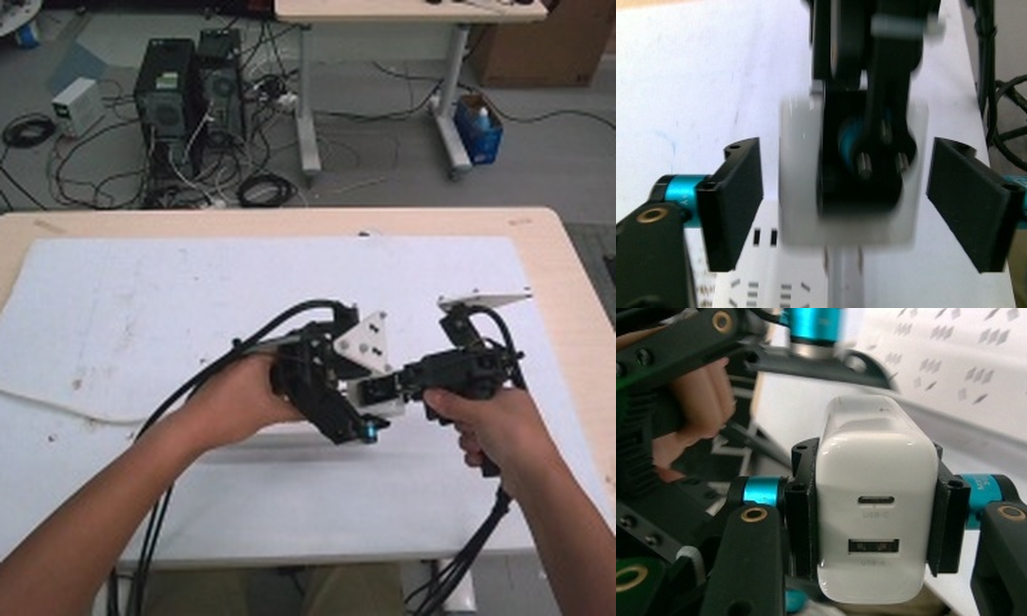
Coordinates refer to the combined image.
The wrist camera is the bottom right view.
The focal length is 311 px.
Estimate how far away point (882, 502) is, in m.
0.08
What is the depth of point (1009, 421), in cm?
18.1
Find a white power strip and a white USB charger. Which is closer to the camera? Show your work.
White power strip: pixel (986, 365), depth ≈ 19.6 cm
White USB charger: pixel (876, 509), depth ≈ 8.0 cm
Depths: 8.0 < 19.6
Closer to the camera: white USB charger
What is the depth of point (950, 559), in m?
0.08
